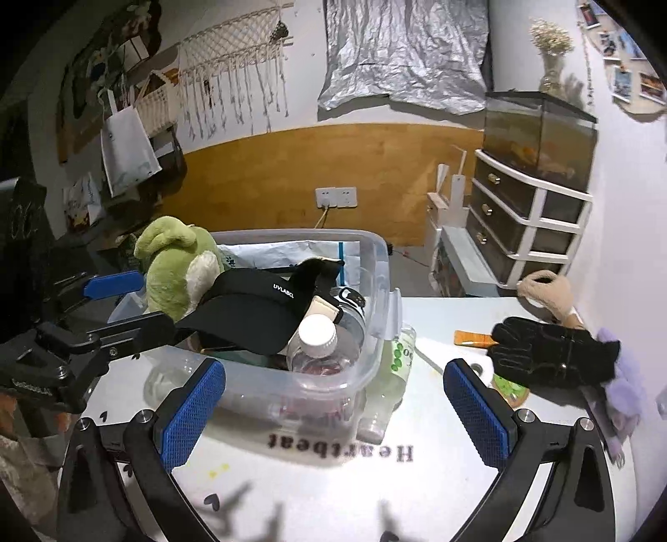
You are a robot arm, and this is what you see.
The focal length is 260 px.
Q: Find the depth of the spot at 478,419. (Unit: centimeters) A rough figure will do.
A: 7 centimeters
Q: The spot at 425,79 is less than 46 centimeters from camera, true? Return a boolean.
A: false
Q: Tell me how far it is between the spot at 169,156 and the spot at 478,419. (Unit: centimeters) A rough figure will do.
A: 135 centimeters
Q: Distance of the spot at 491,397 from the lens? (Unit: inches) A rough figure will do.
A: 3 inches
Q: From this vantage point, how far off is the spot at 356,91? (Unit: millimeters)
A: 758 millimeters
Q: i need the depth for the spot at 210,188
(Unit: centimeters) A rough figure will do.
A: 104 centimeters
